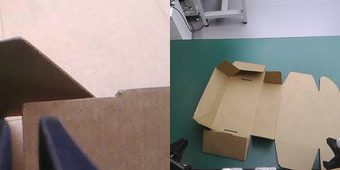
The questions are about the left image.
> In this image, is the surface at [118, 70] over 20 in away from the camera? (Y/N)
N
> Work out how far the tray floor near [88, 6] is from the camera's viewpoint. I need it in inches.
16.3 in
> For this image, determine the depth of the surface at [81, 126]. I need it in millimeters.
216 mm
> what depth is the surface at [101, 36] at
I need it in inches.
15.4 in
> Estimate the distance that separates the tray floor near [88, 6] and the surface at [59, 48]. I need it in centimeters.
7.1 cm
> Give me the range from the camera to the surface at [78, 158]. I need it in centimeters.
9.4 cm
